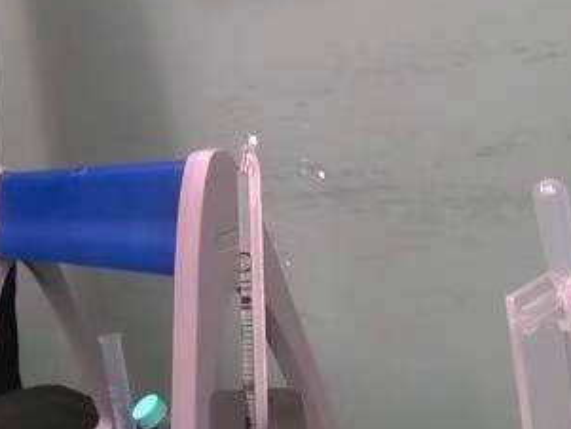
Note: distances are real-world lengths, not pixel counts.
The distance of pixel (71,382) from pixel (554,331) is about 46.9 in.
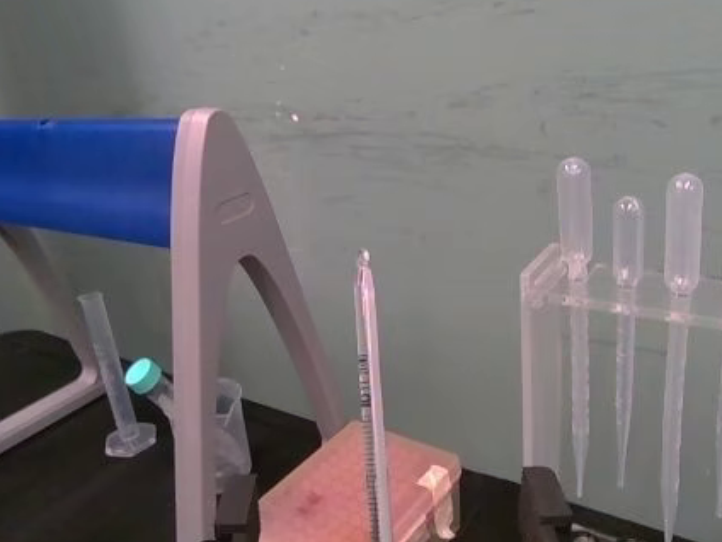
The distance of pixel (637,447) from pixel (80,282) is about 37.7 in.
